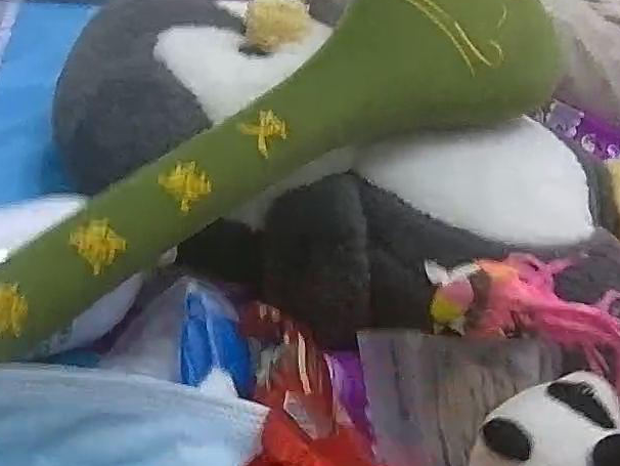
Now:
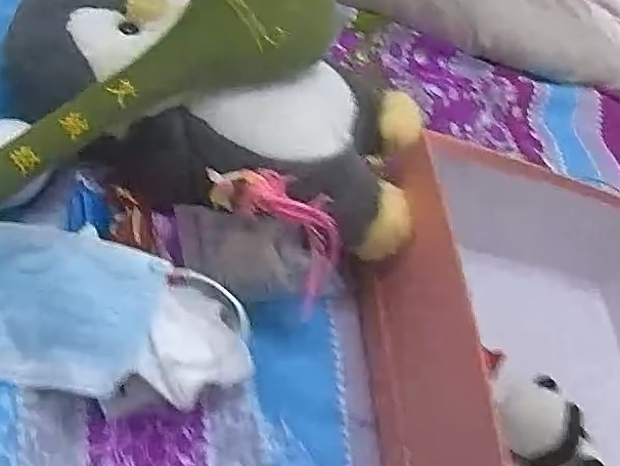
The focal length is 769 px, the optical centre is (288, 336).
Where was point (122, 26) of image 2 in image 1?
[243, 48]
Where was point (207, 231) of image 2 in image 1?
[411, 379]
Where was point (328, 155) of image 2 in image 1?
[583, 237]
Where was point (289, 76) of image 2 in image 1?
[500, 127]
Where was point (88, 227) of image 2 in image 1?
[216, 377]
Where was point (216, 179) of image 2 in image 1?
[440, 279]
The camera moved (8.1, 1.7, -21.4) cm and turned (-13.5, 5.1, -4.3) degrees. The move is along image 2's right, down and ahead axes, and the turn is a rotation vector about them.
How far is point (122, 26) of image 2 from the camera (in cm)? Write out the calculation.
Match in image 1: (243, 48)
Lens distortion: too large to triangulate
Depth by eye ≈ 49.4 cm
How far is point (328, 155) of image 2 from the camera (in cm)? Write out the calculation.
Match in image 1: (583, 237)
Lens distortion: too large to triangulate
Depth by eye ≈ 52.8 cm
